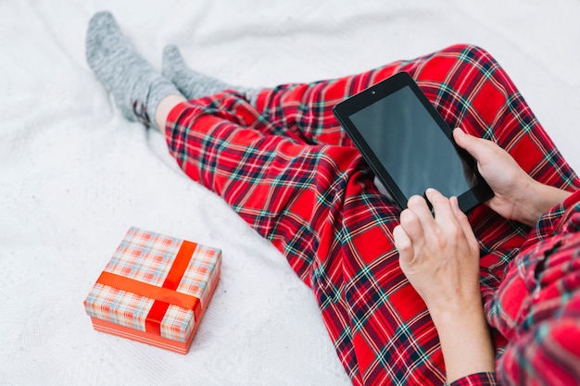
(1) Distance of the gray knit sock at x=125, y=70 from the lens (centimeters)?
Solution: 149.4cm
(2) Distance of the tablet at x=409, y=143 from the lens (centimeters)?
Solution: 114.3cm
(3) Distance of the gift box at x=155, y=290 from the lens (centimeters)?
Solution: 112.5cm
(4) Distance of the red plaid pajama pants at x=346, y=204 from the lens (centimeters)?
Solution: 115.3cm
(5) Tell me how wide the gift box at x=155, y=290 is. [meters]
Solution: 0.179m
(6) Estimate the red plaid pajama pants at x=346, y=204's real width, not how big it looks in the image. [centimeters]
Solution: 41.1cm
